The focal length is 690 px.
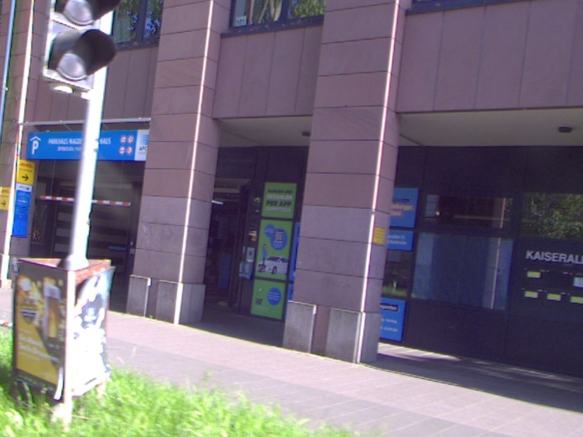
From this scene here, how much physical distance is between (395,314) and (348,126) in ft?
13.7

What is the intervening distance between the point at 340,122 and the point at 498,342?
472 centimetres

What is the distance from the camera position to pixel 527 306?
11.9m

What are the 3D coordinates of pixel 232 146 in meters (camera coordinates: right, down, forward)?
(-1.37, -1.57, 15.87)

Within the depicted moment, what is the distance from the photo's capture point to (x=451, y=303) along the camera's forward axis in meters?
12.7

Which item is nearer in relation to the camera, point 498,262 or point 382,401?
point 382,401

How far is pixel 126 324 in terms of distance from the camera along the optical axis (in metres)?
11.9

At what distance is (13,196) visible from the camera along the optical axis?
15.8 meters

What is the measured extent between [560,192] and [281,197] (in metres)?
5.79

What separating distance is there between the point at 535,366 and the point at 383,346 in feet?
8.87

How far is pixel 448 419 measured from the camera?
23.8ft

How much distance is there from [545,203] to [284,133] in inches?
194

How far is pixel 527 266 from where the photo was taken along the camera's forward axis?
12038 mm

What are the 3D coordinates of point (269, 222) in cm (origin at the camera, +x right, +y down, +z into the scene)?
(-50, 10, 1527)

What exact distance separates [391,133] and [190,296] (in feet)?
15.4

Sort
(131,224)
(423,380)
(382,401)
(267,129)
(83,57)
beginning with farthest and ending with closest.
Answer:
(131,224), (267,129), (423,380), (382,401), (83,57)

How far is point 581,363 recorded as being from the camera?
37.2 feet

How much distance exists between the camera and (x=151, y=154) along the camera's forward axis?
43.5ft

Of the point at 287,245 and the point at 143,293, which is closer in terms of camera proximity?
the point at 143,293

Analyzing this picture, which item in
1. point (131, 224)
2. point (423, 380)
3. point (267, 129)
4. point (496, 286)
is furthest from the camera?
point (131, 224)

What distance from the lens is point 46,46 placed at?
453 cm

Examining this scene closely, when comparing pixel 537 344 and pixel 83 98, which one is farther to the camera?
pixel 537 344

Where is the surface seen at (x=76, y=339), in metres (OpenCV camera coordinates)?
(-1.44, 0.78, 4.52)
